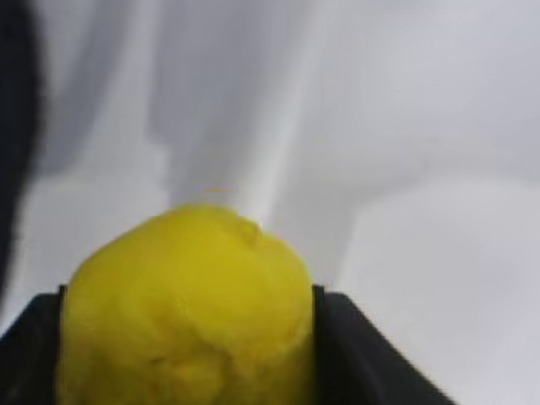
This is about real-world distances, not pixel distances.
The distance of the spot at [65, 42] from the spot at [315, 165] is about 6.8 cm.
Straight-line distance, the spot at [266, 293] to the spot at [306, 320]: 1.0 cm.
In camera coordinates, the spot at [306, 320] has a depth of 10.5 cm.
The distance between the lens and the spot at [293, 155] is 16.5 cm.
